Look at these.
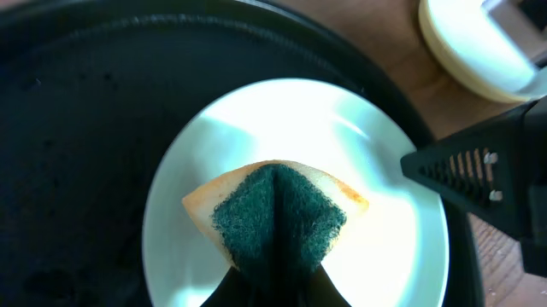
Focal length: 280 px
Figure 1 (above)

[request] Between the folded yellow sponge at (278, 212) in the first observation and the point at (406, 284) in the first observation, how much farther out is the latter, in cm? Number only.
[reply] 11.8
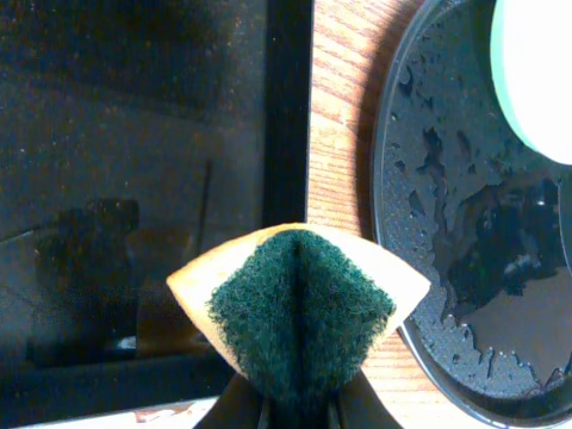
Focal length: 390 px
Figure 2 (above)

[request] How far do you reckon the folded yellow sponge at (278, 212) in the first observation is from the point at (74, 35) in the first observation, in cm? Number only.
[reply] 20.2
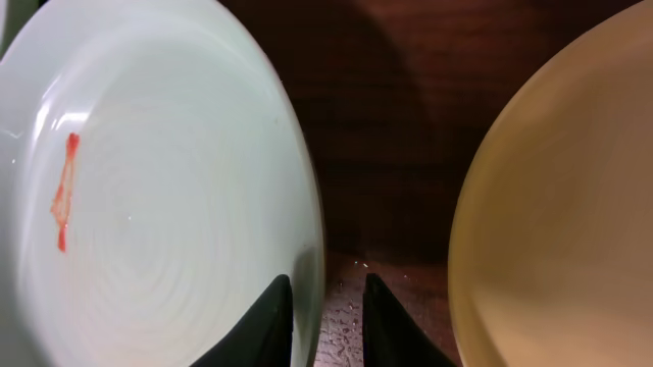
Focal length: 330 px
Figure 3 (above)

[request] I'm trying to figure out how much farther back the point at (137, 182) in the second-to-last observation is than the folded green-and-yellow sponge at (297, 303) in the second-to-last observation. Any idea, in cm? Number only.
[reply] 11.0
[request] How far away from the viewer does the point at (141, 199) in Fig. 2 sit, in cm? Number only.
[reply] 18.3
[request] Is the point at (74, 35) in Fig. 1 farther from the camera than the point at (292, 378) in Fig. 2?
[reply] Yes.
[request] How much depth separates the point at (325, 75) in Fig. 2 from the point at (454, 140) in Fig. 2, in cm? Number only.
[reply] 3.8
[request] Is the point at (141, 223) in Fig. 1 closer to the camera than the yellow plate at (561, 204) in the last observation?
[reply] No.
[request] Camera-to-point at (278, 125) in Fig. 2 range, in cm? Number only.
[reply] 20.1
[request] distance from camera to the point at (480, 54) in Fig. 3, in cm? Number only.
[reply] 12.7
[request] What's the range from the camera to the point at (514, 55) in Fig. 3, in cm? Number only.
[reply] 12.4
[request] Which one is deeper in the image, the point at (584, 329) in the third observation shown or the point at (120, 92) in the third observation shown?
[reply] point at (120, 92) in the third observation shown
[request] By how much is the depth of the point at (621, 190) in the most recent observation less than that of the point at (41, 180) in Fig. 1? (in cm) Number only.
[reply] 4.1
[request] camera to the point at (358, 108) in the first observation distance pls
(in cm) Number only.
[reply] 20.4
